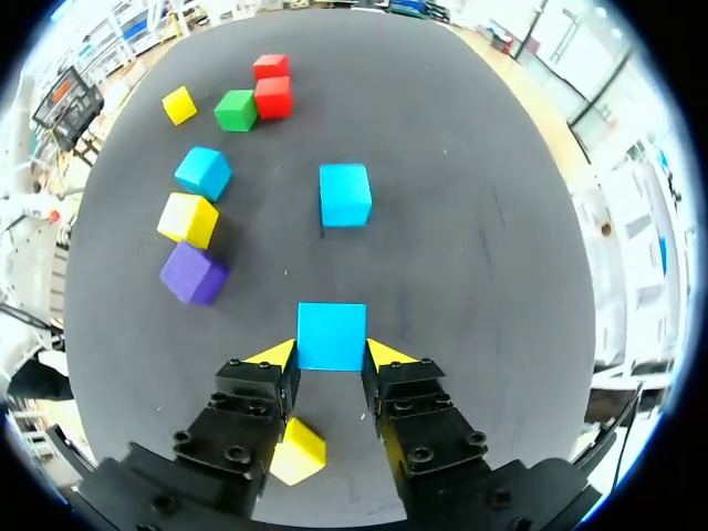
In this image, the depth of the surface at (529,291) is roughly 16 centimetres.
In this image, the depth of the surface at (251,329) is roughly 14 centimetres.
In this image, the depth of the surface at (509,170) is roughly 19 centimetres.
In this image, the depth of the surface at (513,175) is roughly 19 centimetres.
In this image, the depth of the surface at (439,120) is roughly 20 centimetres.
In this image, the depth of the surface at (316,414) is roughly 13 centimetres.
